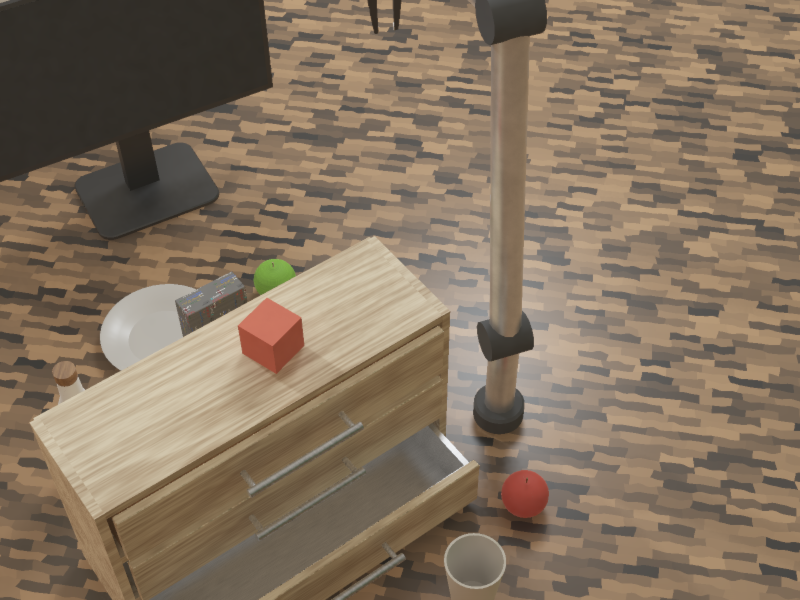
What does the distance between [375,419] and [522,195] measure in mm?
348

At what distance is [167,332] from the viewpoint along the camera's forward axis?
6.466 feet

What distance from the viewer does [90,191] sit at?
7.121 ft

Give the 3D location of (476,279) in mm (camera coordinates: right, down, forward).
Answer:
(126, -34, 2044)

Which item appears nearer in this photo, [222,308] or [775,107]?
[222,308]

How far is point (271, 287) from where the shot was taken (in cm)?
197.4

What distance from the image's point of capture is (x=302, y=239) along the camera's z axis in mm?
2105

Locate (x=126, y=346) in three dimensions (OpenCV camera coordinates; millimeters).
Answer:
(-429, 73, 1951)

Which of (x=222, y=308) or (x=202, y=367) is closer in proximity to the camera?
(x=202, y=367)

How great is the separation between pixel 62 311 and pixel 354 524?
2.060 ft

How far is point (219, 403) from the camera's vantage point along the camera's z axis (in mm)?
1491

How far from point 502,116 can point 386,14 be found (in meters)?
1.130

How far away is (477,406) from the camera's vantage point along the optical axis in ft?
6.022

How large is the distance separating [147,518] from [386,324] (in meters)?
0.377

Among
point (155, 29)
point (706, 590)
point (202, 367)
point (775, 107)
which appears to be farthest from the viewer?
point (775, 107)

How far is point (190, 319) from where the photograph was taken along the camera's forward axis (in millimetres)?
1763

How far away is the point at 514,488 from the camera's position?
1717mm
